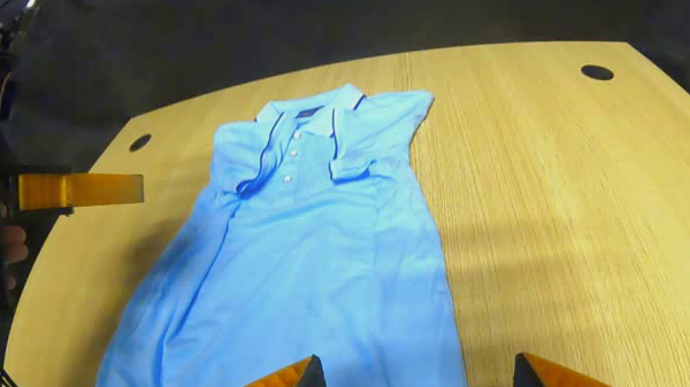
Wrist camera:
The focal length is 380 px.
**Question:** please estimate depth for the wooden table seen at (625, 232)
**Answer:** 25.5 cm

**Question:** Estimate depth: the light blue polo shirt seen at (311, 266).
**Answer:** 32.2 cm

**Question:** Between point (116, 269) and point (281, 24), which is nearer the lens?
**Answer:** Point (116, 269)

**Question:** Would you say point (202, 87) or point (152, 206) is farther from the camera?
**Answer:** Point (202, 87)

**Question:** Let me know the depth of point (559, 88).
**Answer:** 43.9 cm

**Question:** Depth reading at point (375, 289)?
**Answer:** 28.6 cm

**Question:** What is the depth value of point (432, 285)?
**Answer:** 27.4 cm

